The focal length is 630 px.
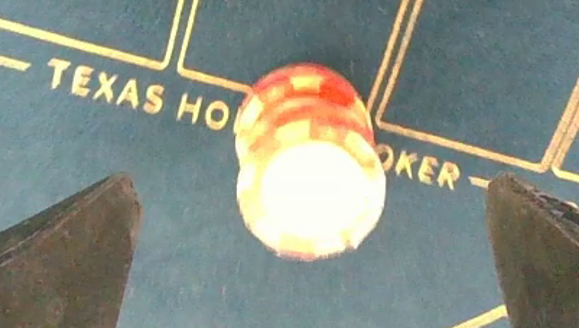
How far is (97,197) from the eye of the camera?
12.6cm

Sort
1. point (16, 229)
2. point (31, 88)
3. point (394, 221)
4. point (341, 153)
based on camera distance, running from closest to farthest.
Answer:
1. point (16, 229)
2. point (341, 153)
3. point (31, 88)
4. point (394, 221)

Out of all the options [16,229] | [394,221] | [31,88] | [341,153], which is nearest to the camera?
[16,229]

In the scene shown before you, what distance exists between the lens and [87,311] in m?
0.120

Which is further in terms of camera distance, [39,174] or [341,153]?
[39,174]

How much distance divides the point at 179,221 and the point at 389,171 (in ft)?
0.231

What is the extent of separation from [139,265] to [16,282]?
12.5cm

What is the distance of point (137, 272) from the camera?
217 millimetres

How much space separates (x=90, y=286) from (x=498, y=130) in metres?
0.135

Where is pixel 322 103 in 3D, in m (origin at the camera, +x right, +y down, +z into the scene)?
(0.009, -0.017, 0.173)

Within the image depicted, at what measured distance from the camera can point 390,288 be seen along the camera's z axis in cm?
22.3

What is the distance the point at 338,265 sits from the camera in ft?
0.717

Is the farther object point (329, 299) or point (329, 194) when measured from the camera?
point (329, 299)

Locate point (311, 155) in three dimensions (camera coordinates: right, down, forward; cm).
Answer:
(0.6, -0.3, 16.6)

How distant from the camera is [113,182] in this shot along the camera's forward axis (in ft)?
0.446

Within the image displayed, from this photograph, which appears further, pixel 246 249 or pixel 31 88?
pixel 246 249

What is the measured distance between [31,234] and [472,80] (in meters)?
0.137

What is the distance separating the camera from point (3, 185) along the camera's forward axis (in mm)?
201

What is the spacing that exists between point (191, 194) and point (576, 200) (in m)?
0.130

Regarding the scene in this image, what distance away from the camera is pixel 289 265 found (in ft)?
0.714

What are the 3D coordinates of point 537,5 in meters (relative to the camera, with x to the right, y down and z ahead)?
(0.075, -0.048, 0.181)

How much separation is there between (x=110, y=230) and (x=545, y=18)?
13.8cm

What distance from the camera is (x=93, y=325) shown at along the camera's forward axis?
4.82 inches
